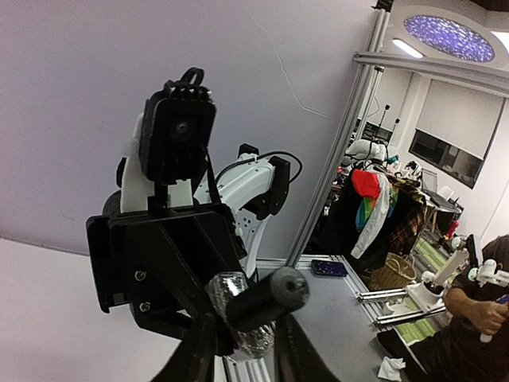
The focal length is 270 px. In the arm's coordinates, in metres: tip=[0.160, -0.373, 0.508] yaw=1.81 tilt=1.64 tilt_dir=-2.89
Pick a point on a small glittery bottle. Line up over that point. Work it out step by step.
Small glittery bottle: at (231, 286)
Spot straight below the gripper: (248, 323)
Offset right in the picture ~ -0.008 m
Offset up in the picture ~ 0.018 m
Picture right, in the arm's axes = (cos(yaw), sin(yaw)) = (cos(1.81), sin(1.81)) = (-0.237, 0.972)
Picture up, in the arm's axes = (-sin(yaw), cos(yaw)) = (-0.972, -0.237)
Move = offset right * picture right + offset up * picture up = -0.008 * (-0.237, 0.972) + 0.018 * (-0.972, -0.237) = (-0.016, -0.012) m
Goal = tip + move = (0.160, -0.373) + (-0.016, -0.012) = (0.144, -0.385) m
Distance to move = sqrt((-0.016)**2 + (-0.012)**2) = 0.02000 m
Lined up already (within 0.02 m)? 0.02000 >= 0.02, so no
